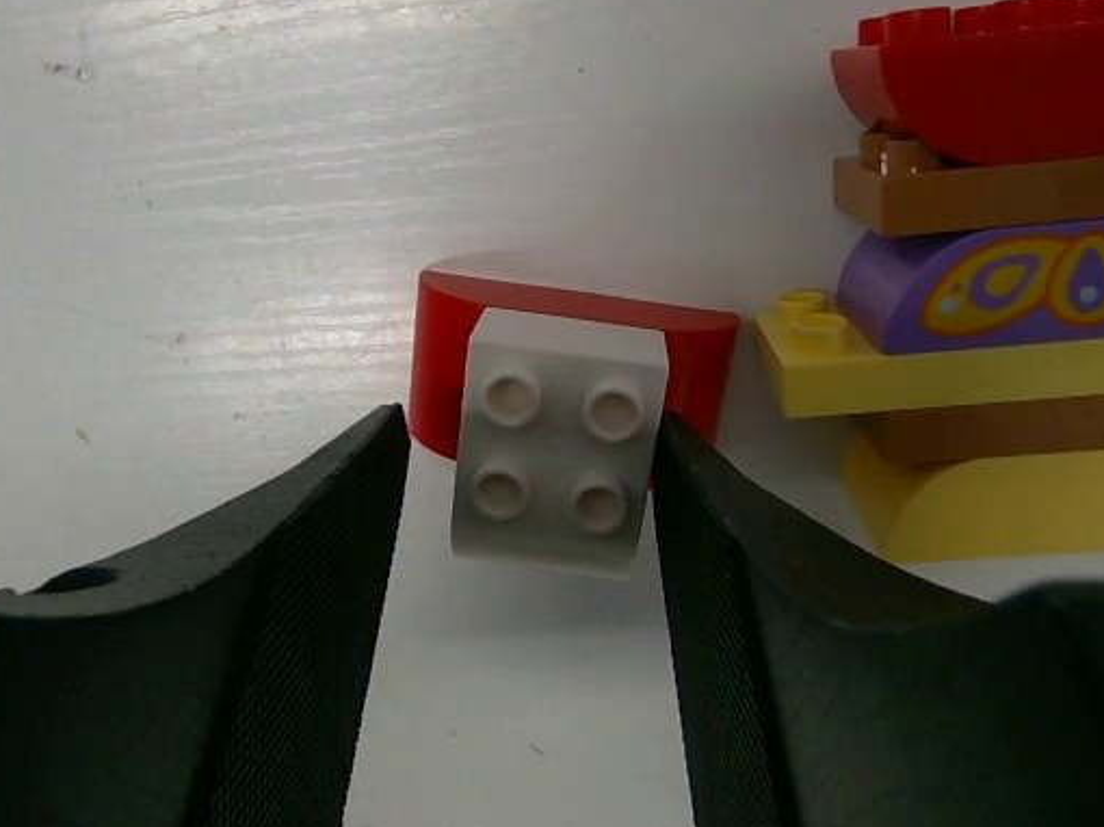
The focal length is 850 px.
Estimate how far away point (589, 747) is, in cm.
19.7
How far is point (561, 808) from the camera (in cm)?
20.3
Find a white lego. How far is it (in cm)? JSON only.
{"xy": [563, 392], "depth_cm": 13.6}
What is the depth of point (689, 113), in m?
0.15
